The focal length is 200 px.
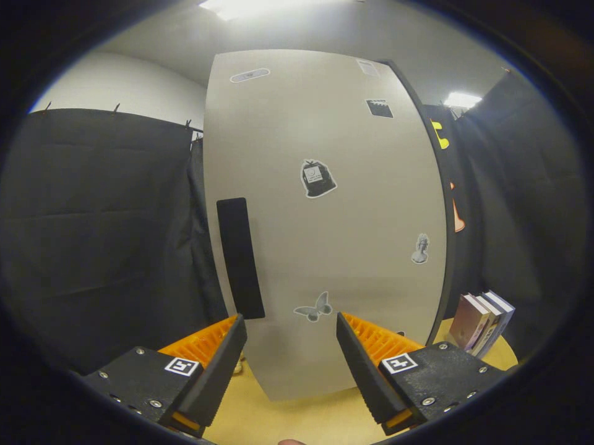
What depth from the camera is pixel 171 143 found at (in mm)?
980

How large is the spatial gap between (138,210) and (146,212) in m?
0.048

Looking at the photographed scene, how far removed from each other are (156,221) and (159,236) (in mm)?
87

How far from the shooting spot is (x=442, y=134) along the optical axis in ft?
2.251

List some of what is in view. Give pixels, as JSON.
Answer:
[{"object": "wooden bench", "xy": [294, 420]}, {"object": "small square marker tag", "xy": [182, 366]}, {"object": "oval sticker", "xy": [249, 75]}, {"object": "butterfly sticker", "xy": [315, 311]}, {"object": "long dark handle", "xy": [240, 257]}, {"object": "small bust sticker", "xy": [420, 249]}]

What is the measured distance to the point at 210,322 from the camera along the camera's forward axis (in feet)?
3.081

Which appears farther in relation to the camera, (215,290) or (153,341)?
(215,290)

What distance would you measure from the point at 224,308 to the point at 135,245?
59.9cm

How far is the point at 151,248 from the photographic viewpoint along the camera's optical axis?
2.601 feet

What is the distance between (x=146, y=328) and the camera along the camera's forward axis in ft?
2.069

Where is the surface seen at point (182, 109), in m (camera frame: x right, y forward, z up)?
(-0.853, 1.122, 1.001)

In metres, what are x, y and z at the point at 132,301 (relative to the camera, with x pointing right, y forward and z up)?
(-0.746, 0.624, -0.400)

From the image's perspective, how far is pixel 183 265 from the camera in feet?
3.030

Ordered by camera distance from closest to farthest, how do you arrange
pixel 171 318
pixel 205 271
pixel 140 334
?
1. pixel 140 334
2. pixel 171 318
3. pixel 205 271

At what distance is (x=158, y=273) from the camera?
79.0cm

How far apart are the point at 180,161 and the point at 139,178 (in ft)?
1.040

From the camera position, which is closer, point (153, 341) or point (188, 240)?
point (153, 341)

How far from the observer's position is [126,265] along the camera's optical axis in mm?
651
